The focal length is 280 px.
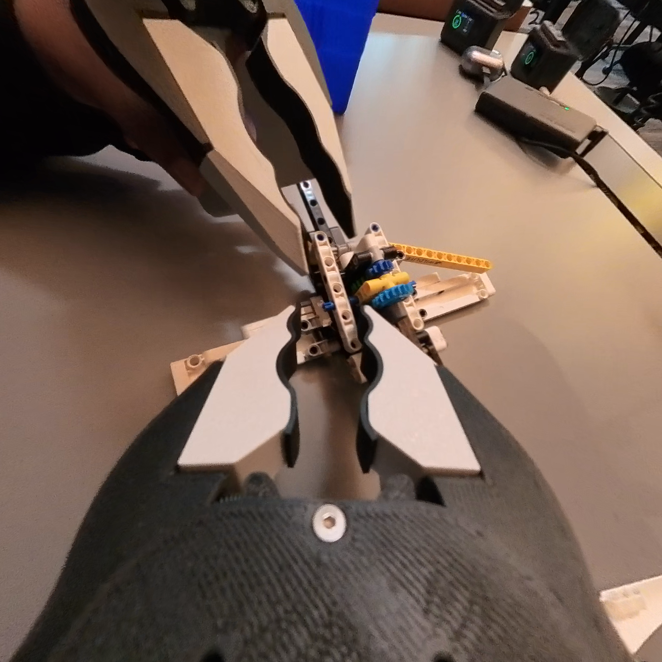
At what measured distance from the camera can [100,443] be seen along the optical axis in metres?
0.139

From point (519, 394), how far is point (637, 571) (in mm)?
109

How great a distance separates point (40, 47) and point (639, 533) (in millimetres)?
398

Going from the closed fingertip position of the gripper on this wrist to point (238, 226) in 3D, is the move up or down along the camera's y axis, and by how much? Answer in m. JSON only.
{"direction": "up", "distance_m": 0.066}

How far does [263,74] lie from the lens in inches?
5.02

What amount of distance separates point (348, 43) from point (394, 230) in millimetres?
169

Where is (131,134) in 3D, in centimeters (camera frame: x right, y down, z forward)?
(-9.6, -9.4, 13.3)

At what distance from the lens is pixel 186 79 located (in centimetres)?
10.0

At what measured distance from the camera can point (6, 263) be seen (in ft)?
0.551

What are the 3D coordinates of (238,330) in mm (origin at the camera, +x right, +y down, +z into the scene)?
(-59, 0, 177)

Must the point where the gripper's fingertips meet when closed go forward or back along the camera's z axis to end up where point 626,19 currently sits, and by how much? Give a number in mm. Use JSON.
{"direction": "forward", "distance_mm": 2567}

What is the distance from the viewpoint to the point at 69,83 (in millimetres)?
129

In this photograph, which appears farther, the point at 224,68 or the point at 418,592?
the point at 224,68

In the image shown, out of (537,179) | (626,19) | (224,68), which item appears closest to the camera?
(224,68)

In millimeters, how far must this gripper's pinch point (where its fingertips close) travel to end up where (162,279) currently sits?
116

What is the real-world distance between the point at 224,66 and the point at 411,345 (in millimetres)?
130

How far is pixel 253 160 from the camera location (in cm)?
11.6

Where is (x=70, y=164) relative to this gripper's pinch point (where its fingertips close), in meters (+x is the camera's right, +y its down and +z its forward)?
(-0.193, -0.109, 0.054)

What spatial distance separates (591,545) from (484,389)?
100mm

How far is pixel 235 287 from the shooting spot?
190 mm

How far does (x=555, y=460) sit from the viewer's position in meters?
0.179

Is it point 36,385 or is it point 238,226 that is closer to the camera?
point 36,385

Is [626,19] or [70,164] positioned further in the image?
[626,19]

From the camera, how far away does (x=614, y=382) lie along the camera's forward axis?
0.703 ft

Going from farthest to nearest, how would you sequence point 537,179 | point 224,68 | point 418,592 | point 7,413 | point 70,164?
point 537,179 → point 70,164 → point 7,413 → point 224,68 → point 418,592

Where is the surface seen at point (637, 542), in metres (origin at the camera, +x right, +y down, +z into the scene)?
(0.183, 0.127, 0.166)

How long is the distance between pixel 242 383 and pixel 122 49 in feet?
0.371
